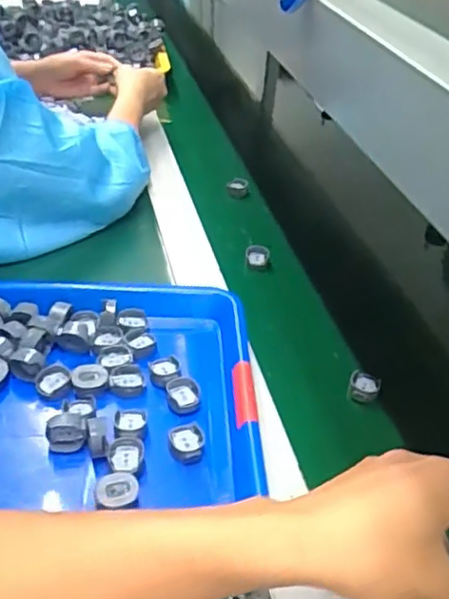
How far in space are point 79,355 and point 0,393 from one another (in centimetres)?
7.0

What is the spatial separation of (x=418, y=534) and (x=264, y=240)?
17.02 inches

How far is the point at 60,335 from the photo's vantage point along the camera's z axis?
53.0 cm

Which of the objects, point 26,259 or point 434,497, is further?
point 26,259

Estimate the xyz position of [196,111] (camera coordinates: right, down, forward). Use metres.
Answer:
(-0.051, -0.340, 1.111)

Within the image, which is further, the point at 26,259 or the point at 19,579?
the point at 26,259

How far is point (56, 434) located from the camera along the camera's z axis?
1.485 ft

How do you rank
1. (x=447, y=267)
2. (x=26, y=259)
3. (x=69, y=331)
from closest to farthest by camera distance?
(x=69, y=331) → (x=26, y=259) → (x=447, y=267)

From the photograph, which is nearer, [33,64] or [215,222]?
[215,222]

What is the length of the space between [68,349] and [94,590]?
26.5 centimetres

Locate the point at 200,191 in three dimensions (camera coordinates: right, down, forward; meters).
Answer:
(-0.033, -0.148, 0.849)

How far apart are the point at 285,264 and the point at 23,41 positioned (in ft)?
2.27

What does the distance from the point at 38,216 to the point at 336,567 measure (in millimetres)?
464

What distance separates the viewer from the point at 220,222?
0.77 meters

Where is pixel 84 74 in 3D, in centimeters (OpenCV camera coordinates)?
(-20.9, -33.5, 91.1)

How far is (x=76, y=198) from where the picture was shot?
2.112 feet

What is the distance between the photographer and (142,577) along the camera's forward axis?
0.976ft

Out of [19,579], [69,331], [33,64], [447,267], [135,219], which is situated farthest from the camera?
[447,267]

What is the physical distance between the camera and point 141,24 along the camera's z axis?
1166 mm

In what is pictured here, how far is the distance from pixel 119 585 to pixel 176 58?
112.8cm

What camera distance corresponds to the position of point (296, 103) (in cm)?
167.3

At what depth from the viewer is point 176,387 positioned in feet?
1.65

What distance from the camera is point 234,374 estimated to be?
50.0cm
